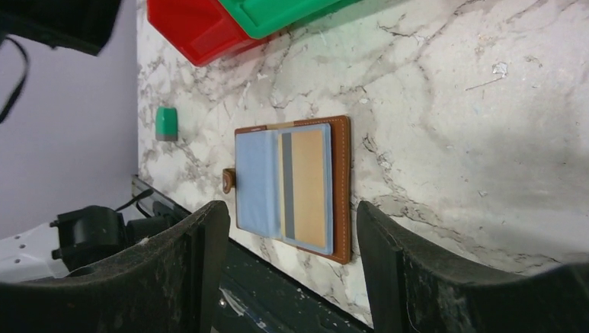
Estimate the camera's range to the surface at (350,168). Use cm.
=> 22.7
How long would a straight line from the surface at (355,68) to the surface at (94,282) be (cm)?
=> 19.7
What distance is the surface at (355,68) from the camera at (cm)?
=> 22.1
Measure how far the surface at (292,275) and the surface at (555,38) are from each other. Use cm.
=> 24.0
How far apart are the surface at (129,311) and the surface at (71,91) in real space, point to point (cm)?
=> 74.3
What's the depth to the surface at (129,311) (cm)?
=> 6.6
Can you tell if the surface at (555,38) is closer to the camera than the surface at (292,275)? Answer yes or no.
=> yes
